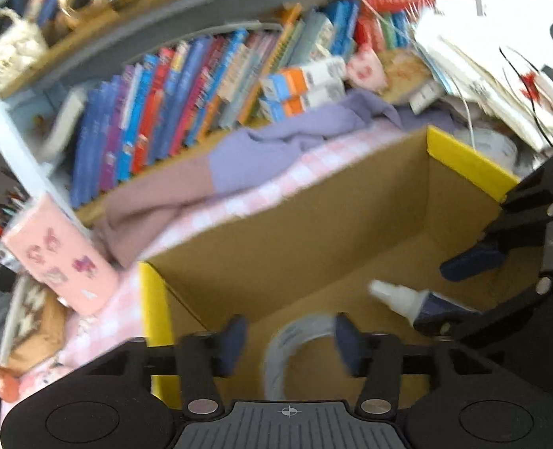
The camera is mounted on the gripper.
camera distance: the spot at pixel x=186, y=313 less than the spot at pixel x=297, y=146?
Yes
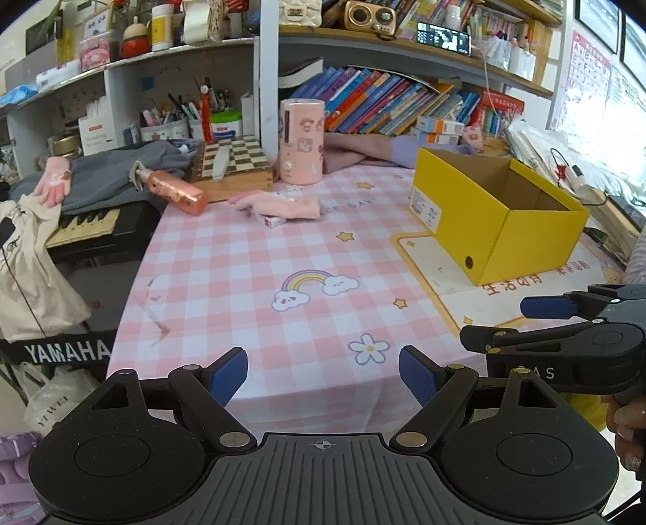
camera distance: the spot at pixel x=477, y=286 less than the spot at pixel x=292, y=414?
No
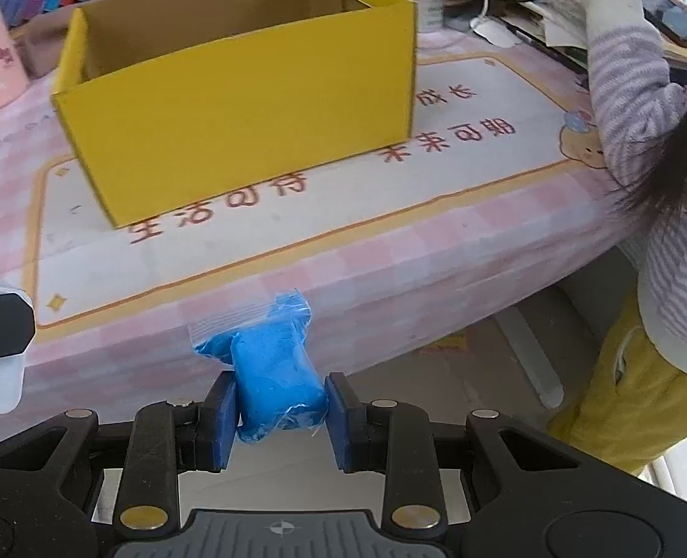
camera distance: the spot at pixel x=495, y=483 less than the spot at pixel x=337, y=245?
Yes
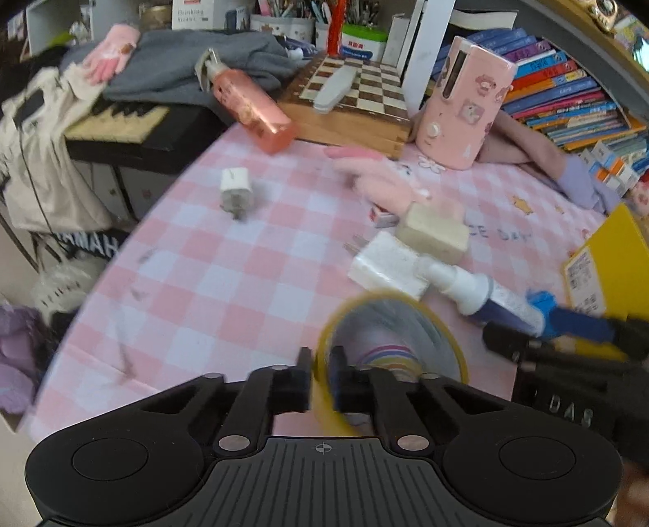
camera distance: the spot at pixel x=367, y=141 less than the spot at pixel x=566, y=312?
No
